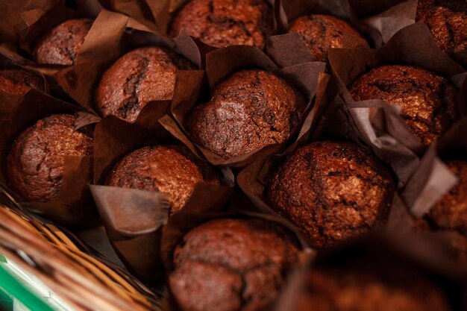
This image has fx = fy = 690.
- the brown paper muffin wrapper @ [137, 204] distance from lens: 39 centimeters.
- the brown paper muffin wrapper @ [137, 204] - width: 8 centimeters.
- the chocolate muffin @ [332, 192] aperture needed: 7 centimeters.
